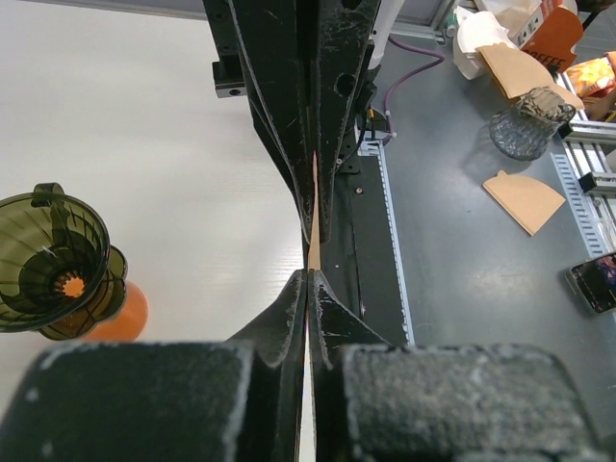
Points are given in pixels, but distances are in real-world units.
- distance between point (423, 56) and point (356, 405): 838 mm
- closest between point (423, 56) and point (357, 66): Point (357, 66)
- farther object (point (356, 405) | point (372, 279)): Point (372, 279)
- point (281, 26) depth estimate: 133 mm
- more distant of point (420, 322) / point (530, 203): Point (530, 203)
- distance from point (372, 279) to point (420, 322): 86 mm
